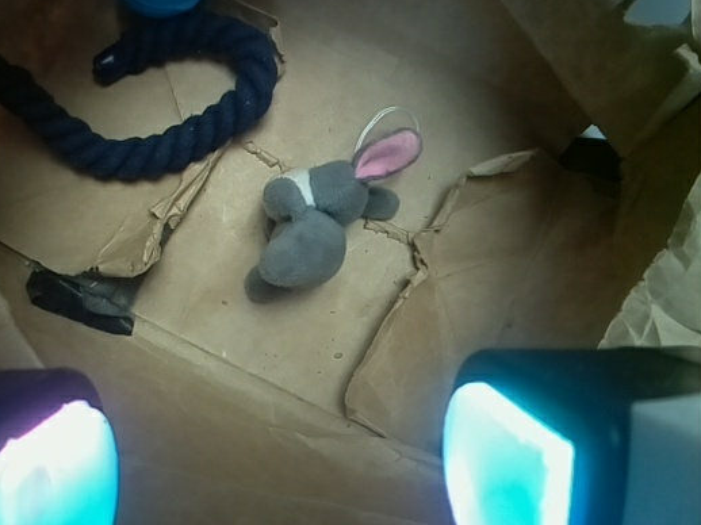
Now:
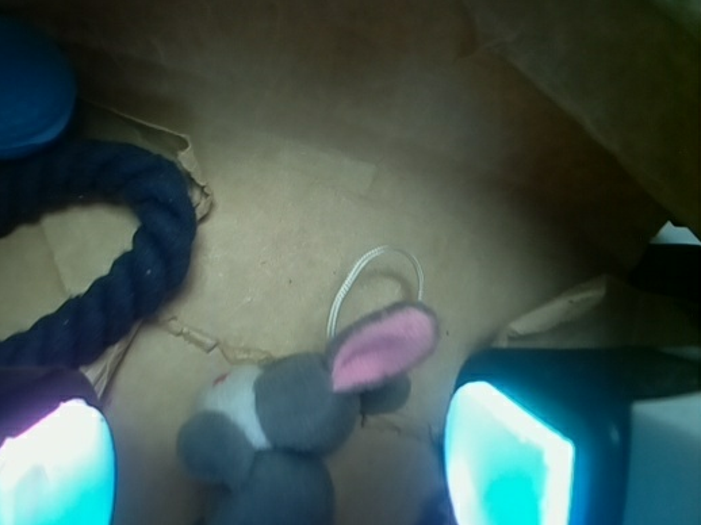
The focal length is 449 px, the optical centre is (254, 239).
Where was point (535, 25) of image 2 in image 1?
out of view
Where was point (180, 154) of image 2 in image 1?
[271, 30]
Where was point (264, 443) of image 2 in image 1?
[312, 202]
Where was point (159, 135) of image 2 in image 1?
[255, 16]
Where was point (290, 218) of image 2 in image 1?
[335, 87]
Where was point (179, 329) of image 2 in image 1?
[254, 149]
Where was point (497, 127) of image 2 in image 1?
[485, 41]
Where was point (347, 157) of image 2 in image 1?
[380, 50]
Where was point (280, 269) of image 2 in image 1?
[325, 121]
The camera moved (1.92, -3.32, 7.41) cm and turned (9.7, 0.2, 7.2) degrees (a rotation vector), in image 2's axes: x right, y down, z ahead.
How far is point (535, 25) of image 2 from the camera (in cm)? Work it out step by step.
Match in image 1: out of view, so can't triangulate
Estimated depth ~ 9.4 cm
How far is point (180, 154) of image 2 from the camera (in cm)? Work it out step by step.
Match in image 1: (271, 30)
Lens distortion: small
Corrected for the turn = (271, 30) rotated by (-9.7, -0.2, -7.2) degrees = (248, 116)
Parallax in x = 248 - 180 = 68 px
Pixels from centre = 248 - 254 = -6 px
Depth = (focal length * move right - pixels from centre * move ahead) / parallax = (449 * 1.92 - (-6) * 7.41) / 68 = (862.08 - (-44.46)) / 68 = 906.54 / 68 = 13.3 cm
